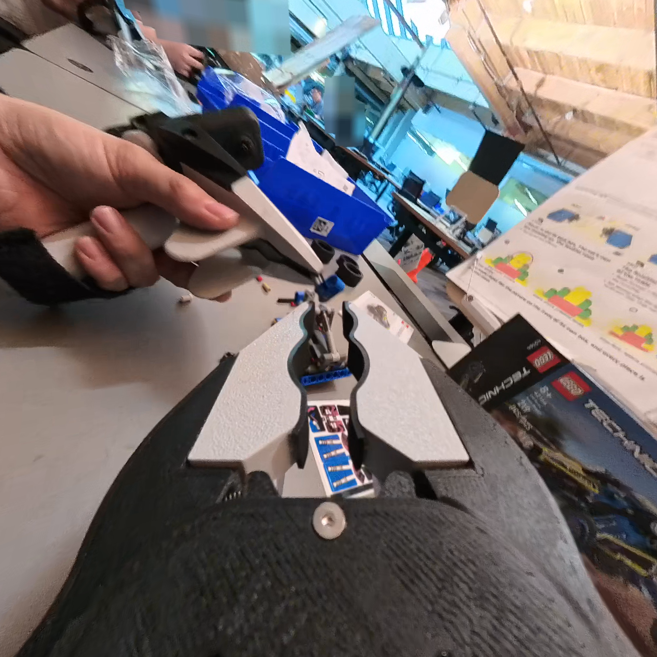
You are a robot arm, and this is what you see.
**Tell me if the grey table seen at (71,409) is farther away than the half-built grey-and-blue Lego vehicle seen at (322,350).**
No

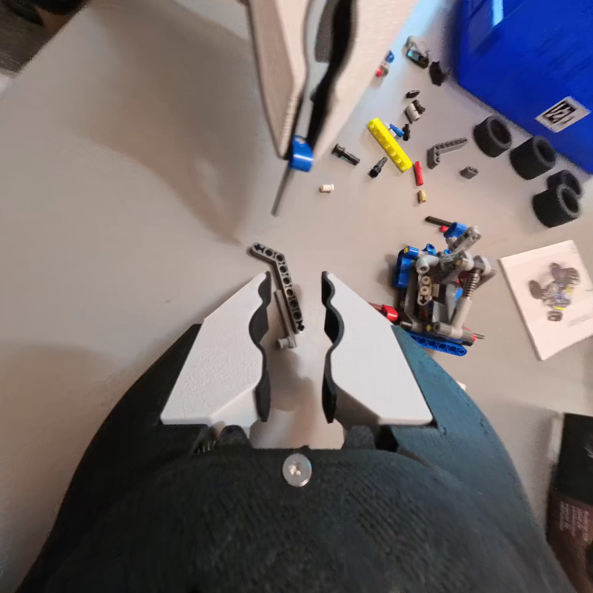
**Tell me if the yellow holed beam seen at (389,144) is farther away than the thin grey axle seen at (283,193).**
Yes

